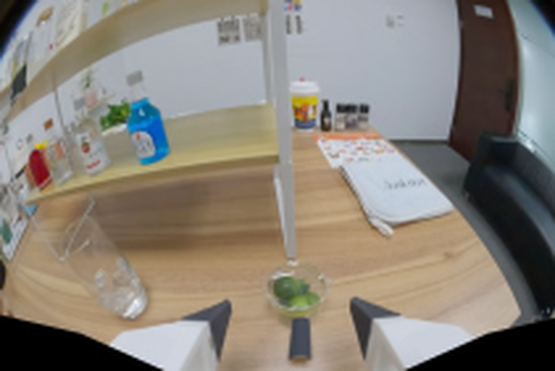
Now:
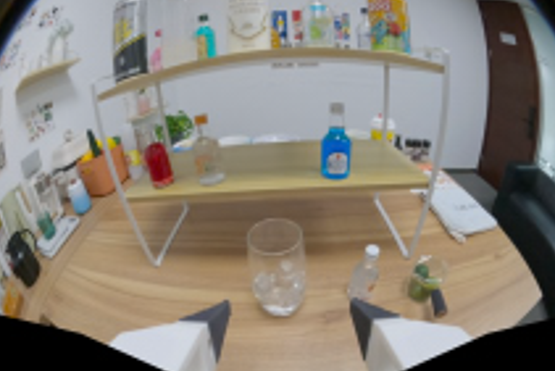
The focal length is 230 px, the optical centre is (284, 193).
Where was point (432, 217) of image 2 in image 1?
[352, 199]
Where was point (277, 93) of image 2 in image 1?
[225, 70]
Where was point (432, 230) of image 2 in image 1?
[344, 217]
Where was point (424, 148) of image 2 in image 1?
[362, 114]
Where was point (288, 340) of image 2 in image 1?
hidden
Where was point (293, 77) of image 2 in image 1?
[240, 52]
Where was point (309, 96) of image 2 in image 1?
[258, 70]
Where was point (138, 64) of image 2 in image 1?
[18, 89]
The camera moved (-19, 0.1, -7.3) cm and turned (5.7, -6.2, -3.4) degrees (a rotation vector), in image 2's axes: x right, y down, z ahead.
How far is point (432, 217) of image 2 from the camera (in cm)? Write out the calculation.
Match in image 1: (352, 199)
Lens distortion: too large to triangulate
Depth by eye ≈ 46.3 cm
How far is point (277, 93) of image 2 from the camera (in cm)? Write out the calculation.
Match in image 1: (225, 70)
Lens distortion: too large to triangulate
Depth by eye ≈ 191.7 cm
